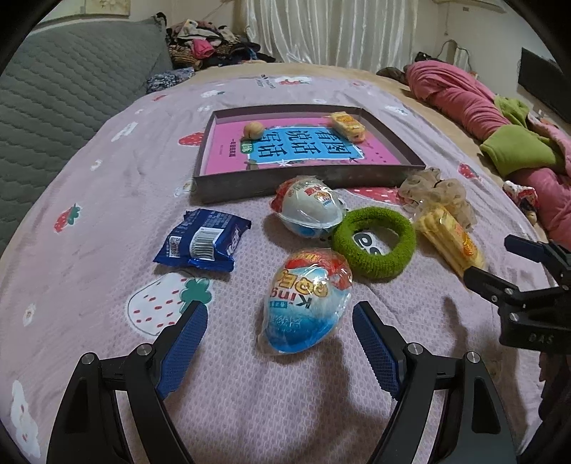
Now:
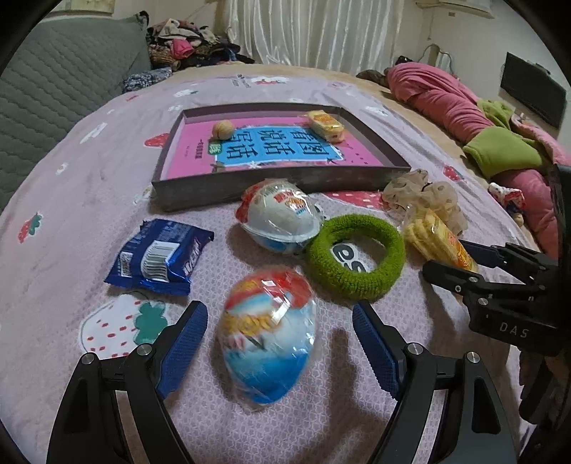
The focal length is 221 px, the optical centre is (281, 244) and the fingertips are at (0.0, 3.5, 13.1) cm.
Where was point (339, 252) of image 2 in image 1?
[359, 240]
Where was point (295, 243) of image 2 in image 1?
[322, 229]
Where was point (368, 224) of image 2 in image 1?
[384, 215]
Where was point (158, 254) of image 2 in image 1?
[206, 237]
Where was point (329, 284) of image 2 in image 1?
[350, 264]
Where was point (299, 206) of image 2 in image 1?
[326, 199]
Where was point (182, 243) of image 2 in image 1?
[226, 229]
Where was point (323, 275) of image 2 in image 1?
[345, 256]
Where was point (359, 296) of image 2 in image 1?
[375, 275]
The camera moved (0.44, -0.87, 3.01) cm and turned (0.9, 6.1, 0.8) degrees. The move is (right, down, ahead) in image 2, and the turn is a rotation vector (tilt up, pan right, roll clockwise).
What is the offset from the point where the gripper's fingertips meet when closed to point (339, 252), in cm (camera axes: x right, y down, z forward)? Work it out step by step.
In image 1: (359, 240)
Lens distortion: small
With the camera's turn undone = (359, 240) rotated by (-0.9, -6.1, -0.8) degrees = (333, 243)
Disparity in y = 243 − 252 = -9 px, too small to triangulate
Estimated depth ≈ 17.5 cm
Right of the camera = (x − centre x) × depth ÷ focal length = (339 − 281) × 17.5 ÷ 221 = 4.6 cm
Down from the camera = (y − centre y) × depth ÷ focal length = (252 − 244) × 17.5 ÷ 221 = 0.6 cm
Offset = (right, down, depth) − fingertips = (4.6, 0.6, 17.5) − (0.0, 3.5, 13.1) = (4.6, -2.9, 4.4) cm
Would the fingertips close on that exact spot? no
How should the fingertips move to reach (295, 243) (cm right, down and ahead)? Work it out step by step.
In image 1: (322, 229)
Lens distortion: small
With the camera's turn undone = (322, 229) rotated by (-0.9, -6.1, -0.8) degrees = (298, 232)
Disparity in y = 232 − 243 = -11 px
Pixels from centre = 232 − 244 = -12 px
Depth = (focal length × move down − pixels from centre × move ahead) ÷ disparity = (221 × (-0.87) − (-12) × 3.01) ÷ (-11) = (-192.27 − (-36.12)) ÷ (-11) = -156.15 ÷ (-11) = 14.2 cm
Right of the camera = (x − centre x) × depth ÷ focal length = (295 − 281) × 14.2 ÷ 221 = 0.9 cm
Down from the camera = (y − centre y) × depth ÷ focal length = (243 − 244) × 14.2 ÷ 221 = -0.1 cm
Offset = (right, down, depth) − fingertips = (0.9, -0.1, 14.2) − (0.0, 3.5, 13.1) = (0.9, -3.6, 1.1) cm
Would the fingertips close on that exact spot? no
